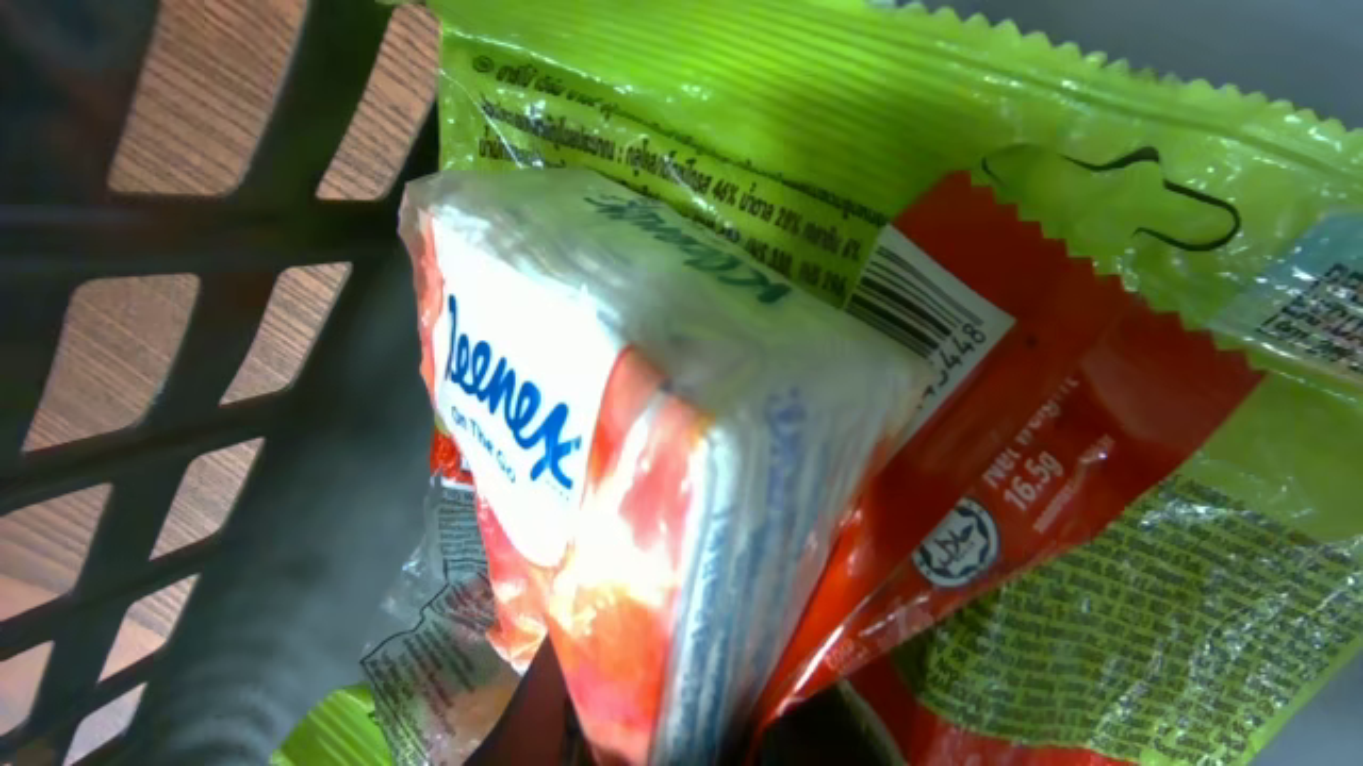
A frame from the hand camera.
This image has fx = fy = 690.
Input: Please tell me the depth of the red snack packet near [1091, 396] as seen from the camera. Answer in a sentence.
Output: The camera is 6.7 centimetres from the red snack packet near [1091, 396].
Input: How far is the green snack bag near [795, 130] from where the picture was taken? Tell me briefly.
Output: Roughly 8.1 centimetres.
